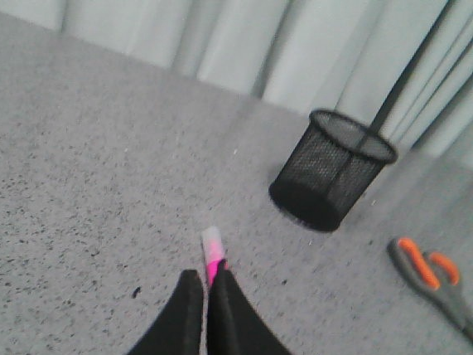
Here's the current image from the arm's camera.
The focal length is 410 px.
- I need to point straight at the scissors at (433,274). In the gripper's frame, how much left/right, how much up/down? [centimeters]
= 22.4 right and 15.3 down
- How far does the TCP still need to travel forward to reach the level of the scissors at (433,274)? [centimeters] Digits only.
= 24.5
